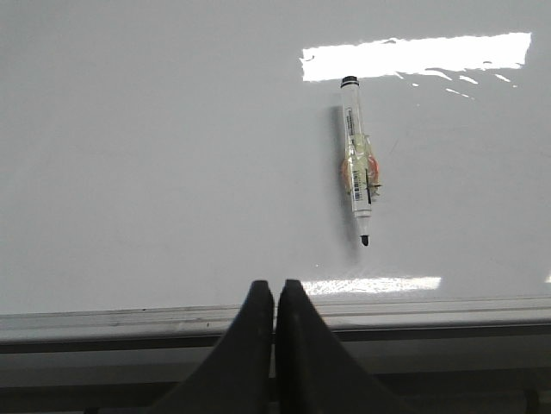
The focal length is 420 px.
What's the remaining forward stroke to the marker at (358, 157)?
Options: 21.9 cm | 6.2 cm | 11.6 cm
21.9 cm
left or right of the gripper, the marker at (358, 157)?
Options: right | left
right
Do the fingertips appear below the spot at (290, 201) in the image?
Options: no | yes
yes
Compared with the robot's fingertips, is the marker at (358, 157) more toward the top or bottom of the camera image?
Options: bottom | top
top
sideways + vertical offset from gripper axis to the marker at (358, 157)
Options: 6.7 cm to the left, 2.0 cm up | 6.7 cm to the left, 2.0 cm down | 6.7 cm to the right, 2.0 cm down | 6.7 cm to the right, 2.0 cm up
6.7 cm to the right, 2.0 cm down
